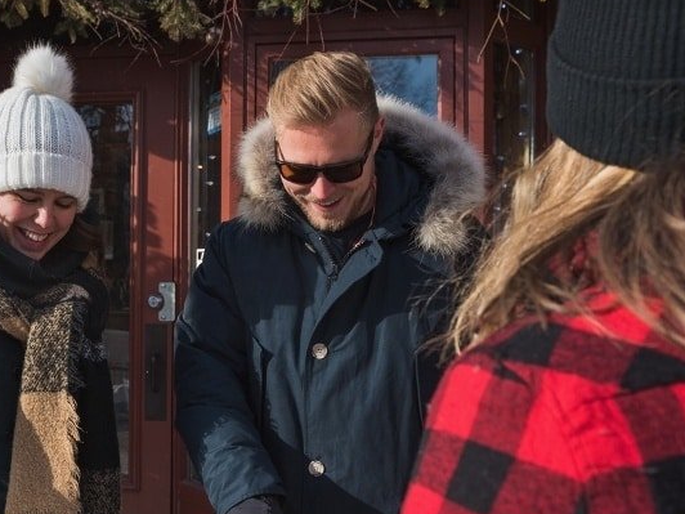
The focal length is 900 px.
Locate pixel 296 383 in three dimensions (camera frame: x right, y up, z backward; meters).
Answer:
(-0.10, -0.28, -1.99)

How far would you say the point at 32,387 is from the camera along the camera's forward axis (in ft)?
6.61

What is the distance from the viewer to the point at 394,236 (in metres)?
2.03

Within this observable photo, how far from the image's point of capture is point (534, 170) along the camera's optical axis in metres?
0.91

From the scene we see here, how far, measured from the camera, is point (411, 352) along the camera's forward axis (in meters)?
1.98

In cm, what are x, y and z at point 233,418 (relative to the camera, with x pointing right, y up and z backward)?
(-24, -35, -194)

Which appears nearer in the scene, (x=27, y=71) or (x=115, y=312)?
(x=27, y=71)

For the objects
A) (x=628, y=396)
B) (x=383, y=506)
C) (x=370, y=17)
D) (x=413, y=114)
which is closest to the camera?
(x=628, y=396)

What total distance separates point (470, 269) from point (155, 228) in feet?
8.60

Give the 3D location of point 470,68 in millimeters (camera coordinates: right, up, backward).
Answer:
(540, 805, -3985)

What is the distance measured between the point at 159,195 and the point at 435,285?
8.44ft

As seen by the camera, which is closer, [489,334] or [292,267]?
[489,334]

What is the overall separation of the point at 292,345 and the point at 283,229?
0.96 ft

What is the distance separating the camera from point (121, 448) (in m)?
4.28

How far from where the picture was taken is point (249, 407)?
202 centimetres

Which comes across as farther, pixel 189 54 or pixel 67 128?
pixel 189 54

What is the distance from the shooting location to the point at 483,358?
0.77 meters

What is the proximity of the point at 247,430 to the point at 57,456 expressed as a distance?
1.51 feet

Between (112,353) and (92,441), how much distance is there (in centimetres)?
214

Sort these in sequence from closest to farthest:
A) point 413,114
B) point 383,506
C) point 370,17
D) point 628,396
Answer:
point 628,396, point 383,506, point 413,114, point 370,17

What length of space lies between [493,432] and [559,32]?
0.38m

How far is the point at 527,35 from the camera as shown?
421cm

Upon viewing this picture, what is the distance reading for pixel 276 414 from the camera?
199 cm
